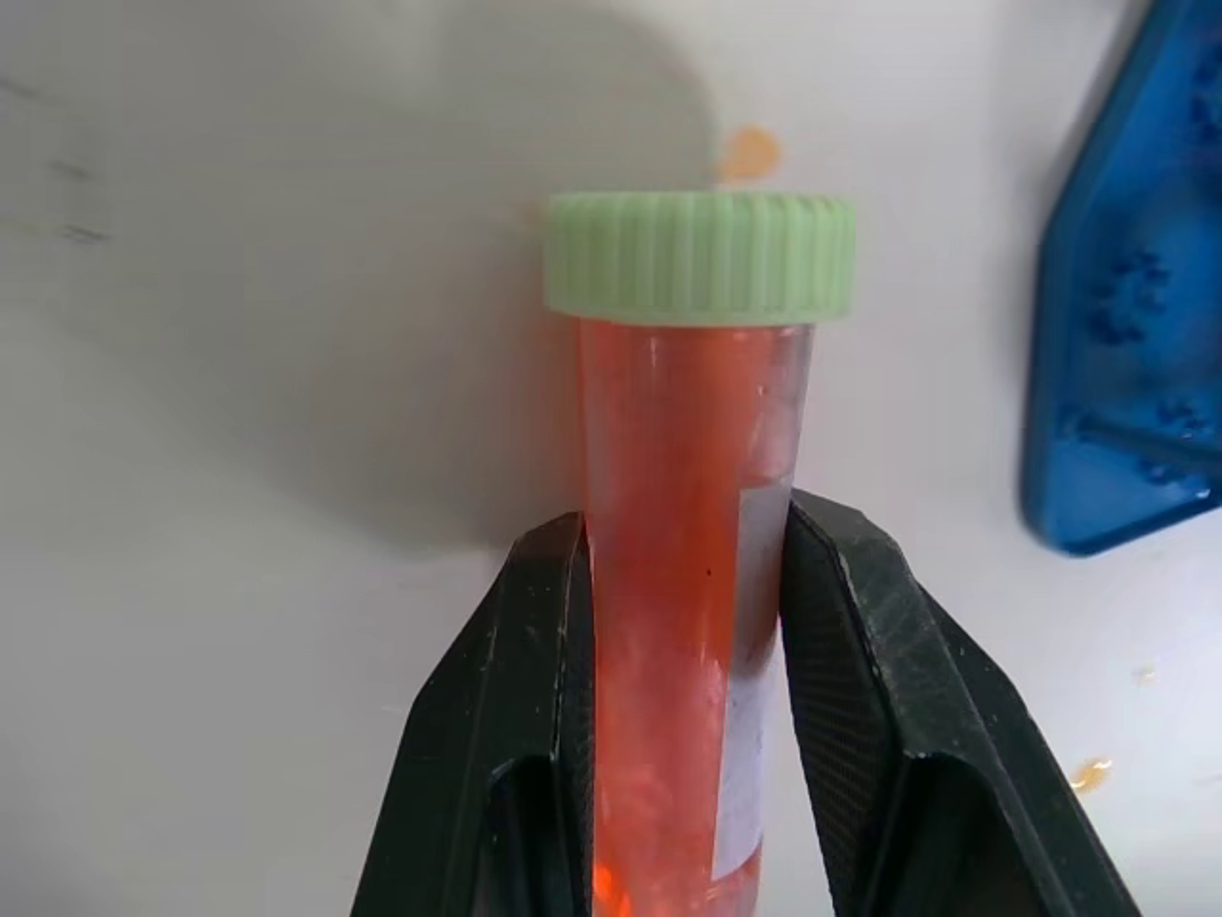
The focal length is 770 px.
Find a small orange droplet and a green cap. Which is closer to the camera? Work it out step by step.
Small orange droplet: at (753, 151), depth: about 9.4 cm
Green cap: at (718, 258), depth: about 7.1 cm
Depths: 7.1 < 9.4
Closer to the camera: green cap
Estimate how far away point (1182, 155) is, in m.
0.114
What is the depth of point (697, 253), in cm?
7.1
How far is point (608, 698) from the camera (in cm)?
9.6
